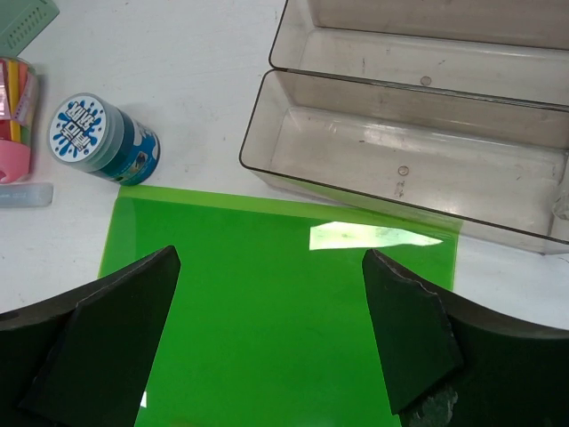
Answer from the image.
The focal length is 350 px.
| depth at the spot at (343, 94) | 0.268 m |
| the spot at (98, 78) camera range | 0.380 m |
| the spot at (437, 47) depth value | 0.286 m |
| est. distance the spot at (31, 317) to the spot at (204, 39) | 0.344 m |
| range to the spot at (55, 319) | 0.073 m |
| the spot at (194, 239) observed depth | 0.318 m |
